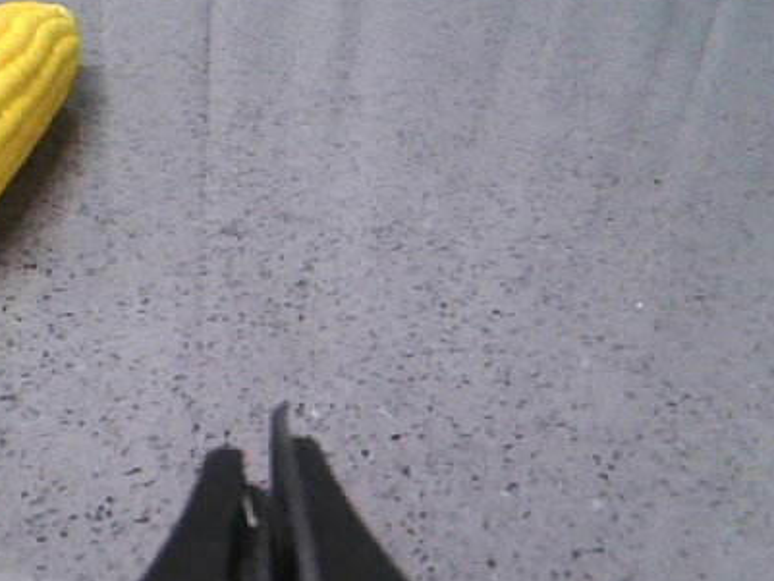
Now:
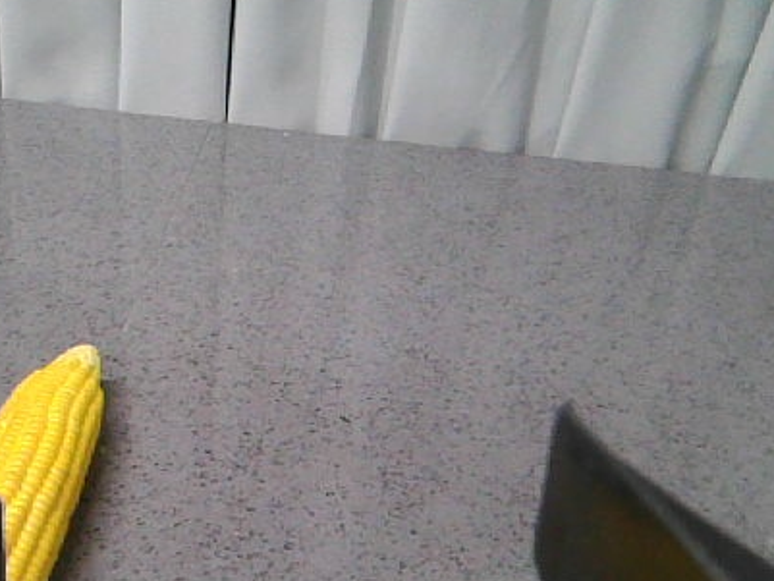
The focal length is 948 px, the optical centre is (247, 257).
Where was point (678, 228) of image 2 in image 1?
out of view
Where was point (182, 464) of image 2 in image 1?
[171, 122]
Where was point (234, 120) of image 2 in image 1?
out of view
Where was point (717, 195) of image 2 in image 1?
out of view
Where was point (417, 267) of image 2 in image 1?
[427, 5]
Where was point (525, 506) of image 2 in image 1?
[562, 158]
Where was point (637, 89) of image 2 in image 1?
out of view
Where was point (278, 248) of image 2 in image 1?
out of view
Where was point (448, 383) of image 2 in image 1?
[468, 78]
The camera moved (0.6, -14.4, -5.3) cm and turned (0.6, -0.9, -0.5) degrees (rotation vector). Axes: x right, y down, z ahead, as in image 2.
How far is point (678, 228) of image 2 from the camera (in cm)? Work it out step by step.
Match in image 1: out of view, so can't triangulate
Depth by eye ≈ 67.7 cm
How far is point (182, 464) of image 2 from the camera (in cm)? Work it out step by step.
Match in image 1: (171, 122)
Lens distortion: small
Corrected for the turn = (171, 122) rotated by (-0.6, 0.9, 0.5) degrees = (187, 132)
Shift in y = 132 - 464 = -332 px
Pixels from centre = 132 - 257 = -125 px
Depth = (focal length * move down - pixels from centre * move ahead) / shift = (948 * (-14.4) - (-125) * (-5.3)) / (-332) = (-13651.2 - 662.5) / (-332) = -14313.7 / (-332) = 43.1 cm
